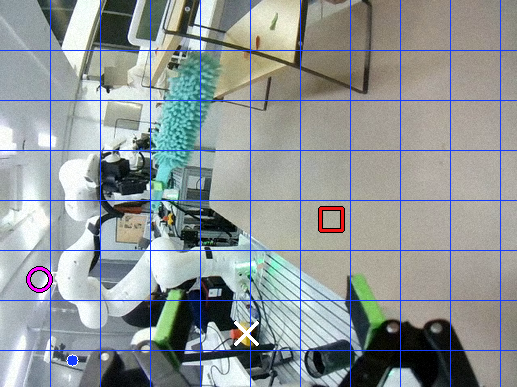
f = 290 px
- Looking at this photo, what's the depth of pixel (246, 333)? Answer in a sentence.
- I'd say 103.9 cm.
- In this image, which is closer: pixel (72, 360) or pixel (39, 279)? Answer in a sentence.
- I'd say pixel (72, 360).
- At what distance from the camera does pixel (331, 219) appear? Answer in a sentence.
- The depth is 55.6 cm.
